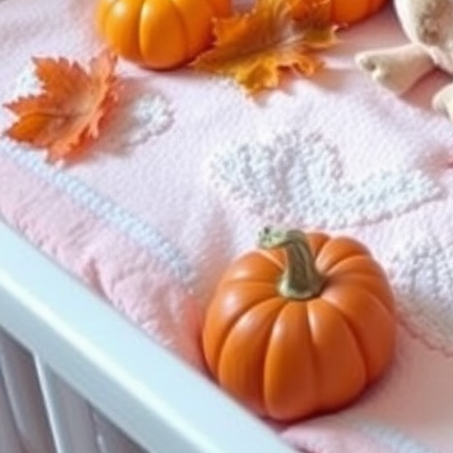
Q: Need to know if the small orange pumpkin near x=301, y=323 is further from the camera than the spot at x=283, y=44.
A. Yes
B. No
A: B.
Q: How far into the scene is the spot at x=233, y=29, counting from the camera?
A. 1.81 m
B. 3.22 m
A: A.
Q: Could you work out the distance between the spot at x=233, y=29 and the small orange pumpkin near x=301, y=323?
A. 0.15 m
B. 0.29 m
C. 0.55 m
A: B.
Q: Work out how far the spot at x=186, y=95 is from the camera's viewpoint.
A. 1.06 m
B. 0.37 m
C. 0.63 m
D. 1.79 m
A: D.
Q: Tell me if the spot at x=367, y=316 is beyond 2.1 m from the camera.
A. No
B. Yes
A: A.
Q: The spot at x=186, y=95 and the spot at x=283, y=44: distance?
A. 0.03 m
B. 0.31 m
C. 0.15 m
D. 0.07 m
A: D.
